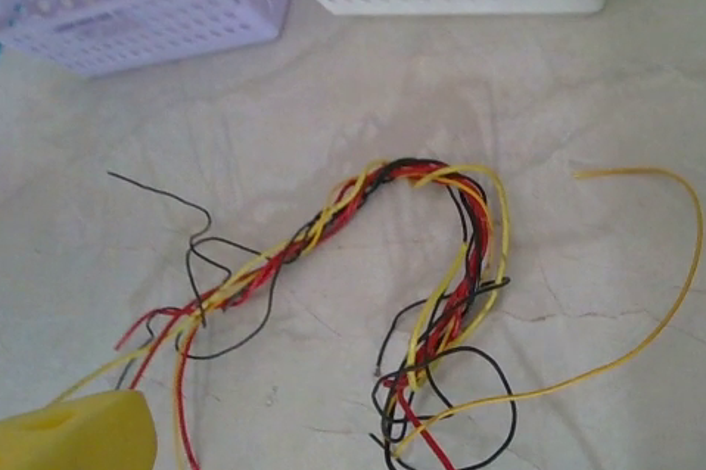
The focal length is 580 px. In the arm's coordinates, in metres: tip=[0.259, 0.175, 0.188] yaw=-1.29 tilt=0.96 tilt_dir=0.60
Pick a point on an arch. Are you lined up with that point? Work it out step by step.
Arch: pixel (473, 230)
Going straight down, the gripper lands at: (617, 446)
Offset right in the picture: about -0.052 m
Offset up in the picture: about 0.098 m
Picture right, in the arm's axes = (cos(yaw), sin(yaw)) = (cos(-1.29), sin(-1.29)) = (0.277, -0.961)
Picture up, in the arm's axes = (-sin(yaw), cos(yaw)) = (0.961, 0.277)
Move = offset right * picture right + offset up * picture up = -0.052 * (0.277, -0.961) + 0.098 * (0.961, 0.277) = (0.080, 0.077) m
New position = tip + move = (0.259, 0.175) + (0.080, 0.077) = (0.339, 0.252) m
Length of the move = sqrt(0.080^2 + 0.077^2) = 0.111 m
Lined up (within 0.02 m)? 0.111 >= 0.02, so no
